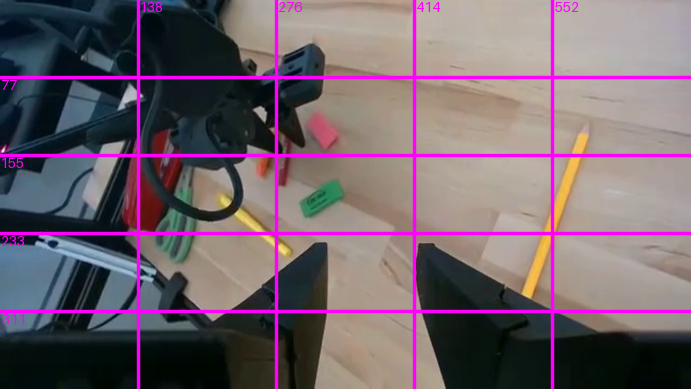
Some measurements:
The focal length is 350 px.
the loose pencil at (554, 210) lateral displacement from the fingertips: right: 6 inches
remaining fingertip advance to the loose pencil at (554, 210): 6 inches
